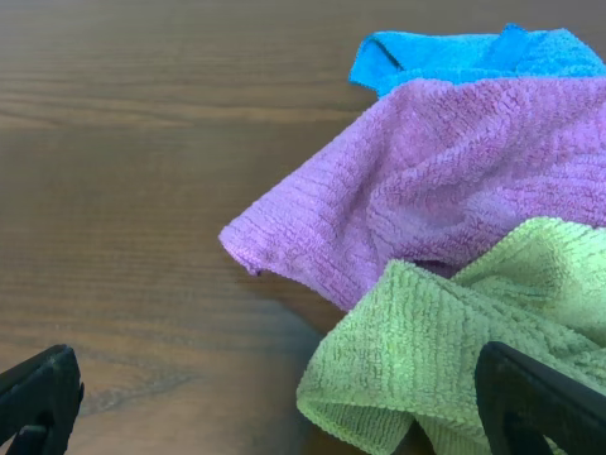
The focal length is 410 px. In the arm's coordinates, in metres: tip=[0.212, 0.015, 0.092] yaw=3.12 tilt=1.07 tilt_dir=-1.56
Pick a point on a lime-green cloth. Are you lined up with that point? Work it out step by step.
Lime-green cloth: at (568, 292)
Going straight down, the gripper lands at: (288, 450)
Offset right in the image ≈ 0.114 m
Offset up in the image ≈ 0.046 m
Image right, in the arm's axes = (cos(yaw), sin(yaw)) = (cos(3.12), sin(3.12)) = (-1.000, 0.022)
Image up, in the arm's axes = (-sin(yaw), cos(yaw)) = (-0.022, -1.000)
Move = offset right · image right + offset up · image up = 0.114 · (-1.000, 0.022) + 0.046 · (-0.022, -1.000) = (-0.115, -0.043) m
New position = tip + move = (0.212, 0.015) + (-0.115, -0.043) = (0.097, -0.028) m
Distance to move = √((-0.115)² + (-0.043)²) = 0.123 m
Lined up (within 0.02 m)? 0.123 ≥ 0.02, so no
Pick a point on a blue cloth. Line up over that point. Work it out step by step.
Blue cloth: at (399, 57)
Going straight down, the gripper lands at: (288, 450)
Offset right in the image ≈ 0.088 m
Offset up in the image ≈ 0.251 m
Image right, in the arm's axes = (cos(yaw), sin(yaw)) = (cos(3.12), sin(3.12)) = (-1.000, 0.022)
Image up, in the arm's axes = (-sin(yaw), cos(yaw)) = (-0.022, -1.000)
Move = offset right · image right + offset up · image up = 0.088 · (-1.000, 0.022) + 0.251 · (-0.022, -1.000) = (-0.094, -0.249) m
New position = tip + move = (0.212, 0.015) + (-0.094, -0.249) = (0.118, -0.234) m
Distance to move = √((-0.094)² + (-0.249)²) = 0.266 m
Lined up to begin with (within 0.02 m)? 0.266 ≥ 0.02, so no
